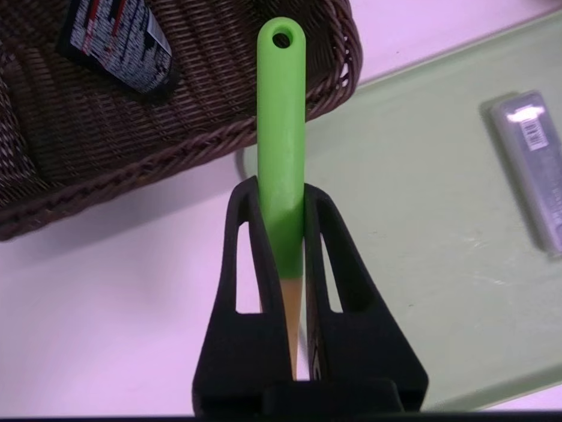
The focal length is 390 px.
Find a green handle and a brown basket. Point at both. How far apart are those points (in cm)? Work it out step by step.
Green handle: pixel (280, 60), depth ≈ 11.6 cm
Brown basket: pixel (19, 140), depth ≈ 32.9 cm
Difference across the image ≈ 20.8 cm
Depth difference = 32.9 − 11.6 = 21.3 cm
Total distance = √(difference across the image² + depth difference²) = √(20.8² + 21.3²) = 29.8 cm
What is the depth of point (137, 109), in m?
0.329
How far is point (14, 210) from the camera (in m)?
0.241
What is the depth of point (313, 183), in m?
0.322
